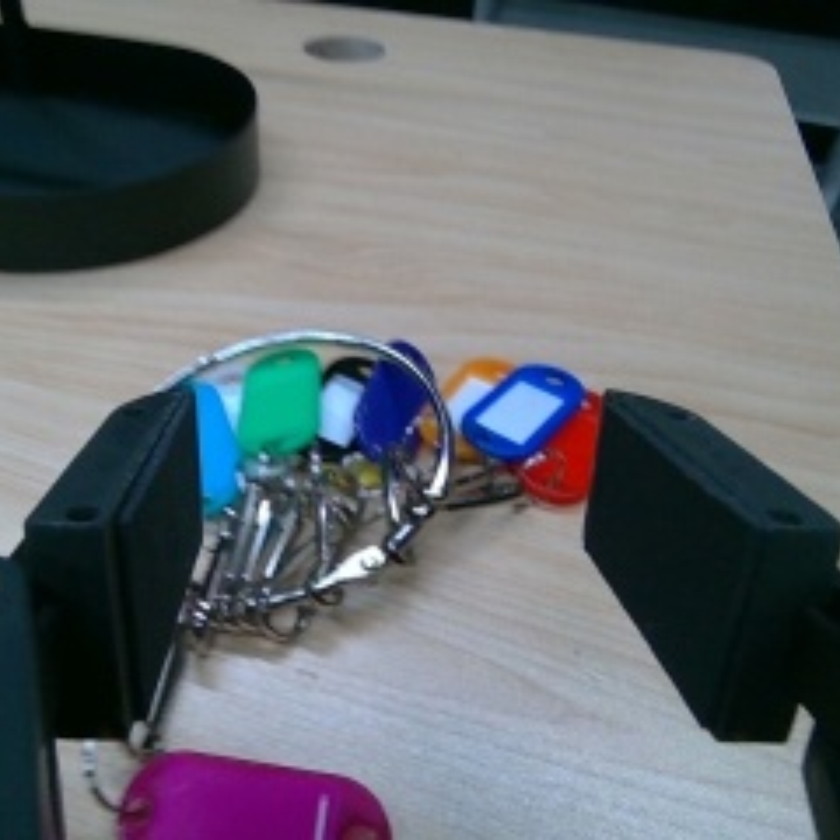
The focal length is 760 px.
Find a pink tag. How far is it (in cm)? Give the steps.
Pixel: (208, 796)
Edges: (127, 796), (372, 796)
Size in the image = 372 − 127 = 245 px
True size ≈ 4.3 cm
Depth = focal length × true size / size in the image = 760 × 4.3 / 245 = 13.3 cm
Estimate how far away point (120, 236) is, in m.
0.263
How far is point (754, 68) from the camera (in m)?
0.448
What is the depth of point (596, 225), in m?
0.302
